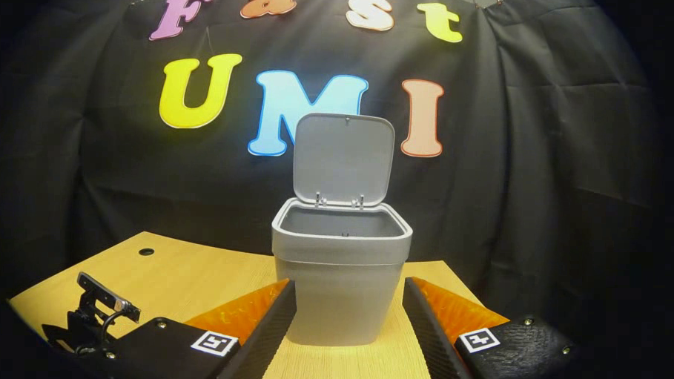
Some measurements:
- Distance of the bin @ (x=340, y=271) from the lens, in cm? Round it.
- 30 cm.
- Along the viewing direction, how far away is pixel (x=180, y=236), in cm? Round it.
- That's 68 cm.
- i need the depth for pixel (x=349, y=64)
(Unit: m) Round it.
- I'd estimate 0.66 m.
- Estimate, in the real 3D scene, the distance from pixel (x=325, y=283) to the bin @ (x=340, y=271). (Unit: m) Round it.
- ~0.03 m
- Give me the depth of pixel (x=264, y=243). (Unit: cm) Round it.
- The depth is 71 cm.
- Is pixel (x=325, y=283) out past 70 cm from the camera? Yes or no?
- No
